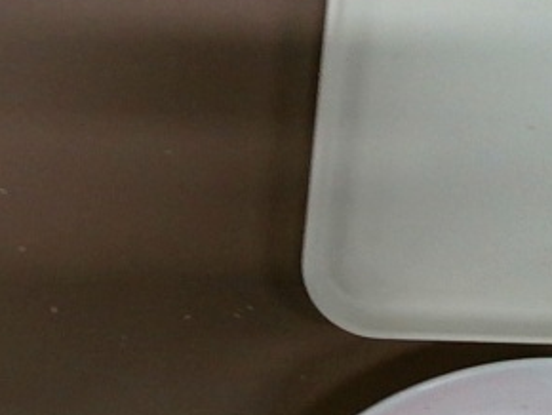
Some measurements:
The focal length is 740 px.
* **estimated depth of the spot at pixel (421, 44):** 276 mm
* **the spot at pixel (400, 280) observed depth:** 306 mm
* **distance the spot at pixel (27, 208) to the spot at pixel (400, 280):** 152 mm
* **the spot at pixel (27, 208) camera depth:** 283 mm
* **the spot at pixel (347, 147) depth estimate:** 285 mm
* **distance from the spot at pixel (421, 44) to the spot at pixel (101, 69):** 117 mm
